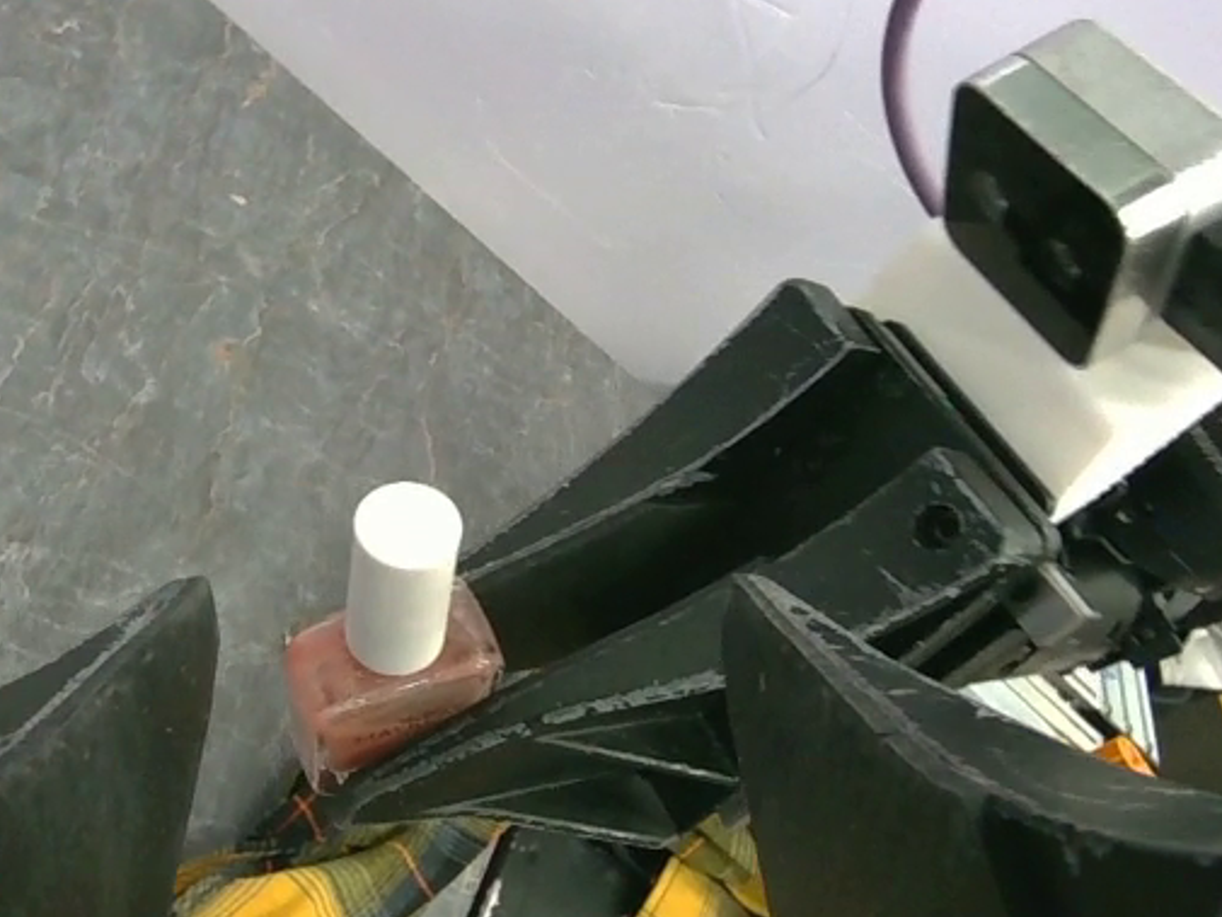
From this vantage point, how far off is the white cap? (Unit: centimetres) Round it. Format: JSON -> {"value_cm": 15}
